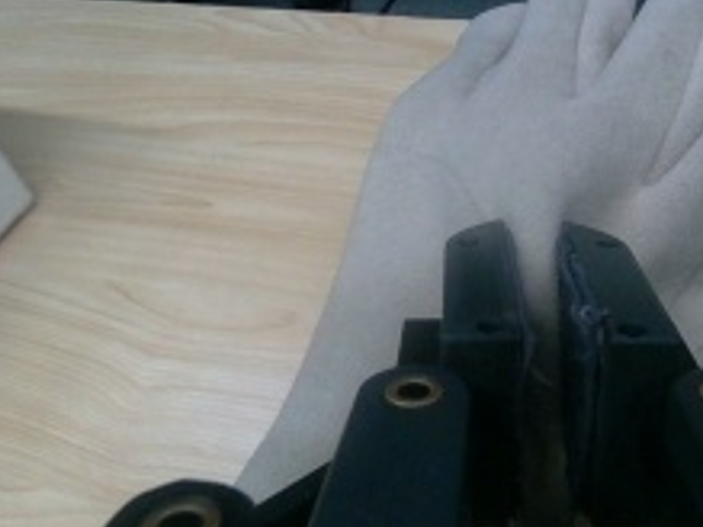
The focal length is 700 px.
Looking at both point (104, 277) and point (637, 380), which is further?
point (104, 277)

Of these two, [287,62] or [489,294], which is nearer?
[489,294]

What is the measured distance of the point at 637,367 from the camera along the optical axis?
0.070m

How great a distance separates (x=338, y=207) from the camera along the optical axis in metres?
0.356

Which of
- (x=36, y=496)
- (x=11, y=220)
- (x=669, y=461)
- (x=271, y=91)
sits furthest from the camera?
(x=271, y=91)

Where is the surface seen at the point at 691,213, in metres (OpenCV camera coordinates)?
(0.052, -0.008, 0.100)

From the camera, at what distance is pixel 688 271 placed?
0.358 ft

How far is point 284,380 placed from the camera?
293 millimetres

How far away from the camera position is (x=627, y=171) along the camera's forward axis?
10.0 centimetres

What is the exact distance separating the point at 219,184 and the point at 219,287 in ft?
0.237

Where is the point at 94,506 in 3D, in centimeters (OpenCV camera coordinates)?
(-9.2, 8.9, 27.4)

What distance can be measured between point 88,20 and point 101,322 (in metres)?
0.292

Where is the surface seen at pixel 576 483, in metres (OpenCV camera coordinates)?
(0.026, 0.025, 0.077)

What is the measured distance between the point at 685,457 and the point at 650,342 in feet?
0.041

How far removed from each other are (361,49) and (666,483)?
0.414 meters

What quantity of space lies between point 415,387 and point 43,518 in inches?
9.77

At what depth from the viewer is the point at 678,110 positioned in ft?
0.340

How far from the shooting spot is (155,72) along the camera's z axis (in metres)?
0.471

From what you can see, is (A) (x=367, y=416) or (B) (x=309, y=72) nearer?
(A) (x=367, y=416)

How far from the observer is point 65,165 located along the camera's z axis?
16.45 inches

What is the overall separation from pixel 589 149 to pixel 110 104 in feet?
1.335

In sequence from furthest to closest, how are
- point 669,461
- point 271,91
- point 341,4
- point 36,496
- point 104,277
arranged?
point 341,4 > point 271,91 > point 104,277 > point 36,496 > point 669,461

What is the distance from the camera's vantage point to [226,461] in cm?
27.4
